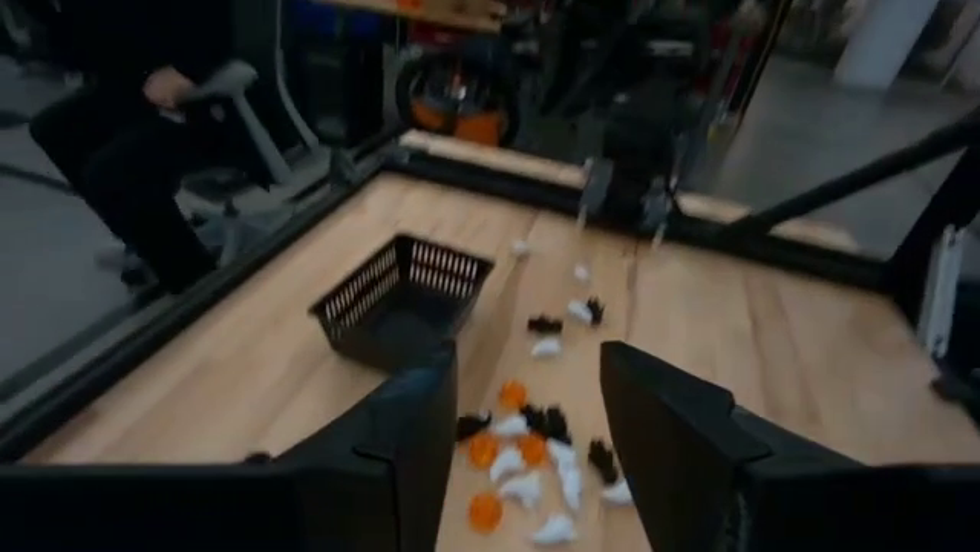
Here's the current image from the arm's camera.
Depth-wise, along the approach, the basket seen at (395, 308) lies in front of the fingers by 370 mm.
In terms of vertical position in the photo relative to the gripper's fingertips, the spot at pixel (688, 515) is further down.
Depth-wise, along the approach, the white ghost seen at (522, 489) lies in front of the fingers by 187 mm.
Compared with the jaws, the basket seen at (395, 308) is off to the left.
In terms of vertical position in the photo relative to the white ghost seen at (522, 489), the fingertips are further up.
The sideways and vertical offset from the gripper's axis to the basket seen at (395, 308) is 111 mm left and 144 mm down.
